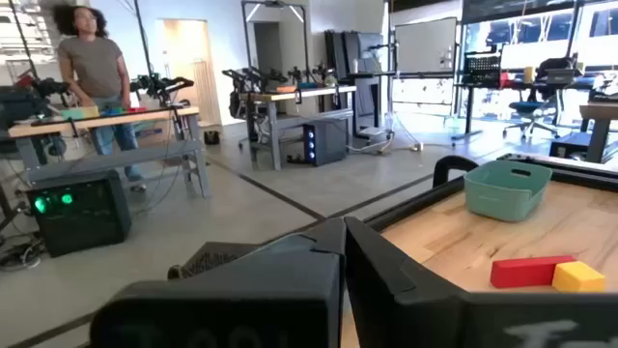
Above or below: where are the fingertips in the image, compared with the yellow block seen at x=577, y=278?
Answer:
The fingertips appear above the yellow block seen at x=577, y=278 in the image.
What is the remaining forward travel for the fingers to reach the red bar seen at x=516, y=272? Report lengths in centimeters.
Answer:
19.9 centimeters in the pointing direction.
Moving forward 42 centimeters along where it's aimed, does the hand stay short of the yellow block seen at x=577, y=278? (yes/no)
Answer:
no
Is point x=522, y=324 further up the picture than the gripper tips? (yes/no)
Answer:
No.
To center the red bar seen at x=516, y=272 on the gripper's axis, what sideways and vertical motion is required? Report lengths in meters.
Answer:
The in-plane displacement from the gripper axis to the red bar seen at x=516, y=272 amounts to 0.221 meters to the right and 0.166 meters down.
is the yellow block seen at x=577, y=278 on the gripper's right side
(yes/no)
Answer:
yes
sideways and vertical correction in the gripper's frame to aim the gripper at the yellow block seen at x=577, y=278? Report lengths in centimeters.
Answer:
It's 26.6 centimeters to the right and 15.5 centimeters down in the gripper's frame.
